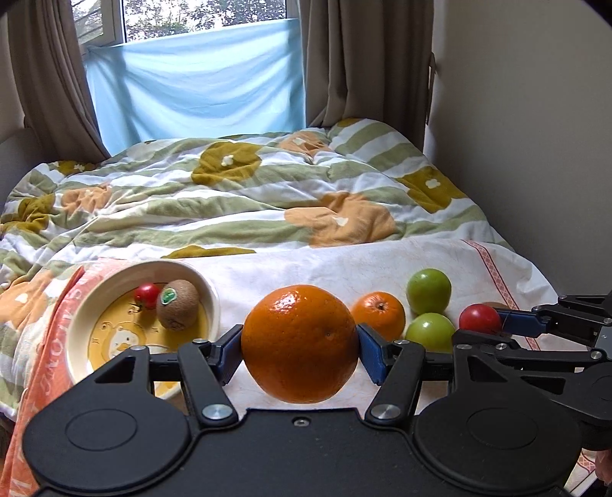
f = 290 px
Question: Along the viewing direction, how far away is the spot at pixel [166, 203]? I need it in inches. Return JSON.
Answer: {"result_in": 30.7}

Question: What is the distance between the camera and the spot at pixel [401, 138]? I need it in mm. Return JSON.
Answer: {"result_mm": 994}

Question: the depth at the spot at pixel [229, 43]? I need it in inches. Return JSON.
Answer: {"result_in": 41.5}

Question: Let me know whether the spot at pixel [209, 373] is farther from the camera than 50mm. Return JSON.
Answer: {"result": true}

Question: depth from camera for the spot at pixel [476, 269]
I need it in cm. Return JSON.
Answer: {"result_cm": 36.0}

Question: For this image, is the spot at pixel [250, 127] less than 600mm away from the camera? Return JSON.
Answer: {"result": false}

